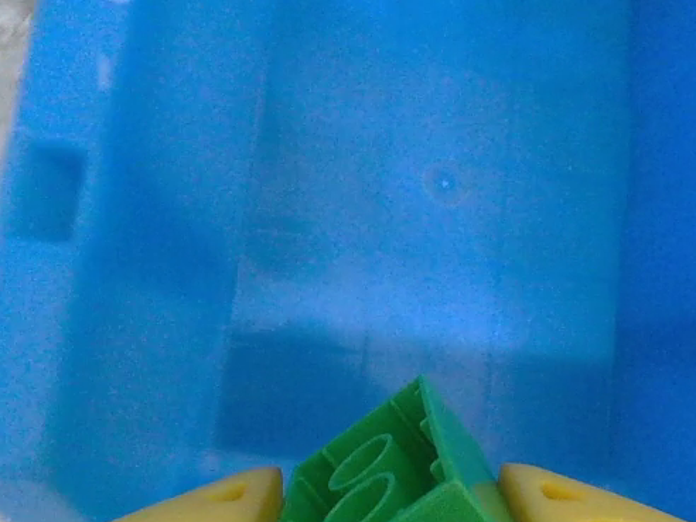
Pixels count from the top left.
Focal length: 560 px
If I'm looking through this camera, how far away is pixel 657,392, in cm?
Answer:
16.0 cm
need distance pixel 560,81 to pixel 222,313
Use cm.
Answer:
13.8 cm
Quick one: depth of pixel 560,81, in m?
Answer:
0.192 m
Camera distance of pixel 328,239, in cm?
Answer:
17.6 cm
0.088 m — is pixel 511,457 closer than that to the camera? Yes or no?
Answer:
No
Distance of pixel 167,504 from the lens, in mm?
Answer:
77 mm
